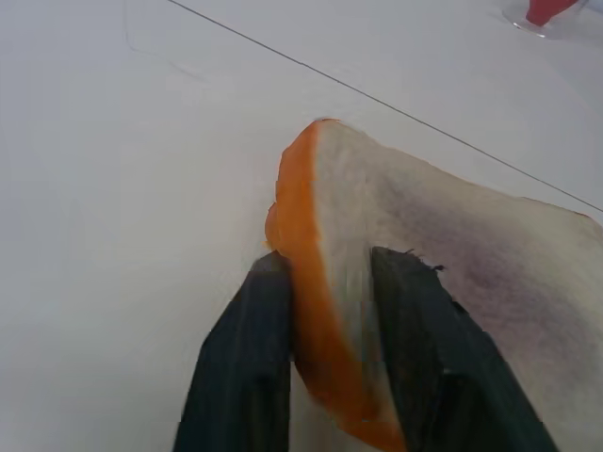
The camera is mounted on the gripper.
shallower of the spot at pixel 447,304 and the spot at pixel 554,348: the spot at pixel 447,304
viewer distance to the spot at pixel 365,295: 8.6 cm
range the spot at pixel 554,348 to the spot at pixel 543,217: 7.6 cm
